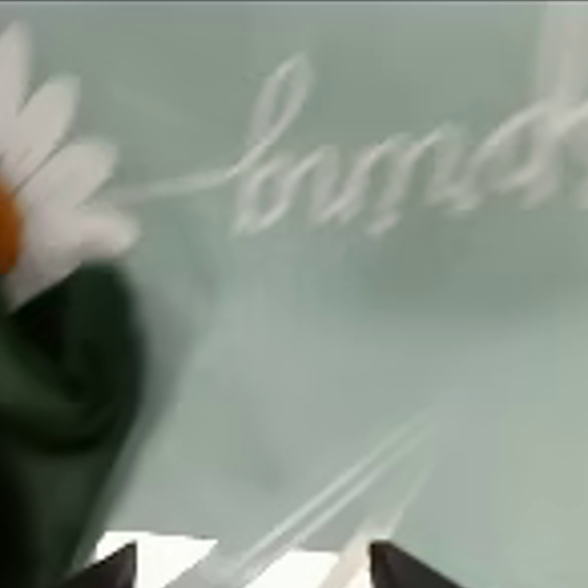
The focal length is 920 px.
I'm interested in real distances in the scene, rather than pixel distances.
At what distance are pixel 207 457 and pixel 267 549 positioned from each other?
0.032 meters

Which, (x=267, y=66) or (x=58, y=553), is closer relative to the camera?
(x=267, y=66)

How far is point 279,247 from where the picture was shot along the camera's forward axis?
230 mm

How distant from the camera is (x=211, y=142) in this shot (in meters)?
0.233

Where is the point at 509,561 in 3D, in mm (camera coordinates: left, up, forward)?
(-52, -64, 220)

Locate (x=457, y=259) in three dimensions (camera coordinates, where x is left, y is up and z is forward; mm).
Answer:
(-36, 7, 208)

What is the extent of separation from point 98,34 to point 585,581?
0.180 m

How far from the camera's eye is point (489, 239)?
0.203 meters

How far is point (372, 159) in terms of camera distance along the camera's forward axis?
0.211 meters

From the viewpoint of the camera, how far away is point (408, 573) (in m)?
0.171

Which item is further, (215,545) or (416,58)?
(215,545)

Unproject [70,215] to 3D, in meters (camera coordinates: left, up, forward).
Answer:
(0.063, 0.022, 0.263)

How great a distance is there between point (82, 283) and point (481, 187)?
12.2 centimetres

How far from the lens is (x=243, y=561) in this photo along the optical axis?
0.265 m

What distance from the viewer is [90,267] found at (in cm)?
26.4

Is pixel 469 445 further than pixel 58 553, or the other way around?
pixel 58 553

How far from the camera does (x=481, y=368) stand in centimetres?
21.1

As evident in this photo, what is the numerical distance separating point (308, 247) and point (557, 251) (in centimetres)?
5.9

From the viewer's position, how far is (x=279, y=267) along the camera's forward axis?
0.232 metres

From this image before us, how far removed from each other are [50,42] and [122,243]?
5.6cm

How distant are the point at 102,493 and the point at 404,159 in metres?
0.150
